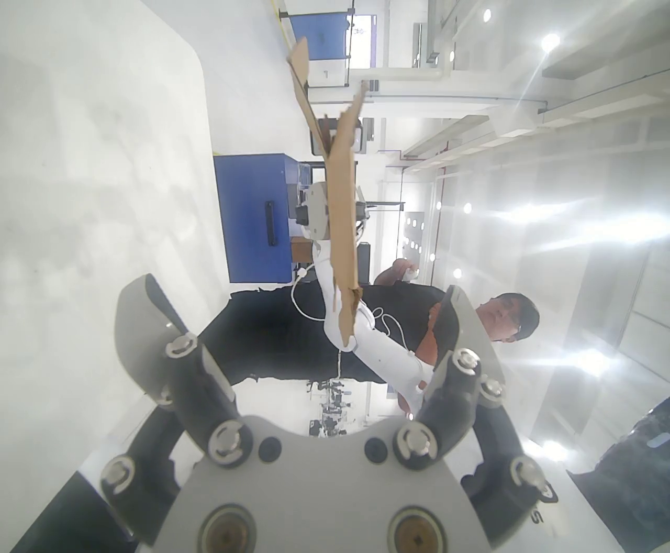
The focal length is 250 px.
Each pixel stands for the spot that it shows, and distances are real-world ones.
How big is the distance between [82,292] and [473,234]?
696.3 cm

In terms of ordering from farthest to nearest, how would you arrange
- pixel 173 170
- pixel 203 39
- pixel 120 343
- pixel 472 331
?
1. pixel 203 39
2. pixel 173 170
3. pixel 472 331
4. pixel 120 343

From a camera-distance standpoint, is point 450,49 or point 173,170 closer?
point 173,170

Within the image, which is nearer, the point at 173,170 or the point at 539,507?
the point at 539,507

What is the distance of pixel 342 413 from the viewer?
620.8cm

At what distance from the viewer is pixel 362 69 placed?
198.23 inches

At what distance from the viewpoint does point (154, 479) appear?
6.3 cm

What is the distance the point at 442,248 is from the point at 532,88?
12.670 feet

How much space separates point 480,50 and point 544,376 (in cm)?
635.5

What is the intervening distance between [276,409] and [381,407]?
360.6 cm

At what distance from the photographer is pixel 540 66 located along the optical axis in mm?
3834

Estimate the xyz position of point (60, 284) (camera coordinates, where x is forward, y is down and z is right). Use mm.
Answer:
(259, 8, -292)

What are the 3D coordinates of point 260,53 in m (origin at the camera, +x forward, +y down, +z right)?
(2.851, -2.649, -0.767)

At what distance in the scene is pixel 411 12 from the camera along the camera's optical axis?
4.764 metres

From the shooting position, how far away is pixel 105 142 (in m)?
0.309

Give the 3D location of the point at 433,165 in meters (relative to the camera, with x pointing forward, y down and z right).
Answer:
(6.975, -3.135, 3.039)

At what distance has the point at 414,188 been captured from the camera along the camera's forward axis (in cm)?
711.6

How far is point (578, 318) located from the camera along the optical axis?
159.15 inches

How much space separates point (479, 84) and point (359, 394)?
7.175 m

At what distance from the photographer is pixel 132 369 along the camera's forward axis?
7.1 centimetres

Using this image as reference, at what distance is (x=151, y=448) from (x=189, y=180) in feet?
1.810

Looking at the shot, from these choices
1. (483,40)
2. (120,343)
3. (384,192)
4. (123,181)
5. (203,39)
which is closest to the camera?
(120,343)

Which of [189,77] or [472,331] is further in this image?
[189,77]
